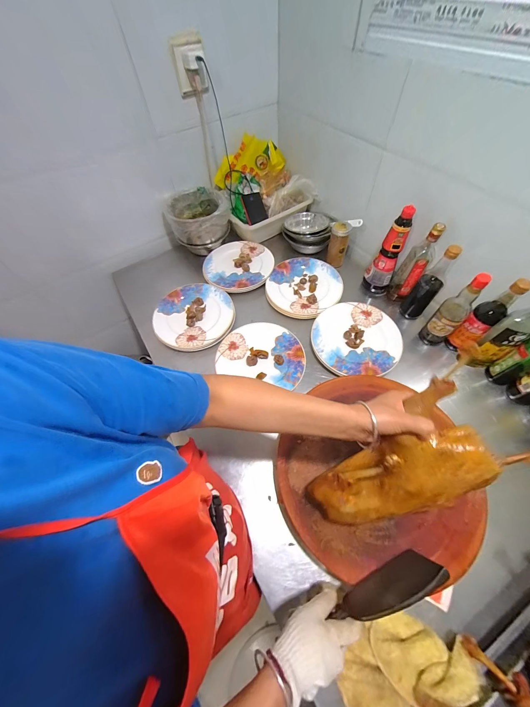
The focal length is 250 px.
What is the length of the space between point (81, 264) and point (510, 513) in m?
1.477

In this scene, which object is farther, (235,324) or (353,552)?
(235,324)

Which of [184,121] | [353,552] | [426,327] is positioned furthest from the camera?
[184,121]

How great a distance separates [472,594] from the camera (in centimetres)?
46.9

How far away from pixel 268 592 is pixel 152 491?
1.506 feet

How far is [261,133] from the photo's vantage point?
1.014 meters

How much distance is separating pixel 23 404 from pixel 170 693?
215 mm

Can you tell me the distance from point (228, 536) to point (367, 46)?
1.060 metres

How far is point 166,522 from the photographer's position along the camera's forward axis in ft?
0.712

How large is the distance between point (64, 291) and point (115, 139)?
0.561 m

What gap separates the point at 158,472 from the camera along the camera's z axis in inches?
9.05

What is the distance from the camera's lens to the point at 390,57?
1.871 feet

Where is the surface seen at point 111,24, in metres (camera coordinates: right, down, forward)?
(-0.227, -0.486, 0.364)

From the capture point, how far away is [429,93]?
51.9cm

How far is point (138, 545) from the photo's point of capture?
0.615 feet

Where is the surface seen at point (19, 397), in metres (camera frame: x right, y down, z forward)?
(-0.163, 0.029, 0.163)

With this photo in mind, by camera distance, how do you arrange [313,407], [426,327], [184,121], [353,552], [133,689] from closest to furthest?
[133,689]
[313,407]
[353,552]
[426,327]
[184,121]

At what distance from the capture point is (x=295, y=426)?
344mm

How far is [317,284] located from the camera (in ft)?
2.793

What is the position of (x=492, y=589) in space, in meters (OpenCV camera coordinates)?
(0.434, 0.450, 0.469)

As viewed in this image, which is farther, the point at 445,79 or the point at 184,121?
the point at 184,121

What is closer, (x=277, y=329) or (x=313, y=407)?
(x=313, y=407)

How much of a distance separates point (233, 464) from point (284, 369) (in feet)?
0.920
